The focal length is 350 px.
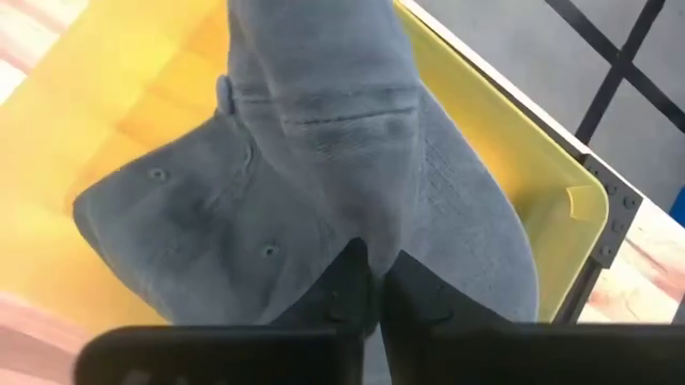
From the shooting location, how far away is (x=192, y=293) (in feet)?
0.429

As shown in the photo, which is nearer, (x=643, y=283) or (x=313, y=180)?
(x=313, y=180)

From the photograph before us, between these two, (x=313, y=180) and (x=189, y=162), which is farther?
(x=189, y=162)

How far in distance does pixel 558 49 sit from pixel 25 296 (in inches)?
64.66

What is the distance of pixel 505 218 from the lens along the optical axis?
13.4 centimetres

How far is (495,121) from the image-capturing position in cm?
19.2

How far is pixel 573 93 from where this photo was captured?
1.342 meters

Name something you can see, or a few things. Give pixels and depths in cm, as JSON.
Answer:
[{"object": "grey hat", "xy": [353, 231], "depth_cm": 11.2}]

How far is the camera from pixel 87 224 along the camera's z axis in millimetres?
137

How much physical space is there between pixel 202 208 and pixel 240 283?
3.3 centimetres

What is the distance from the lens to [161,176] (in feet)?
0.451

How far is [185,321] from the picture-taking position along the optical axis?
12.9 cm

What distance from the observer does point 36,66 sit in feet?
0.600

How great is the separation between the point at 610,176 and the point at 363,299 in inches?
9.71

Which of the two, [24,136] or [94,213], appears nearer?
[94,213]

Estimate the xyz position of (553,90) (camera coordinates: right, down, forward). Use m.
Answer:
(0.817, -0.400, 1.317)

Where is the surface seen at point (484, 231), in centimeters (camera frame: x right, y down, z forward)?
(5.5, 1.4, 13.2)

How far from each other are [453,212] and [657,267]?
27.5cm
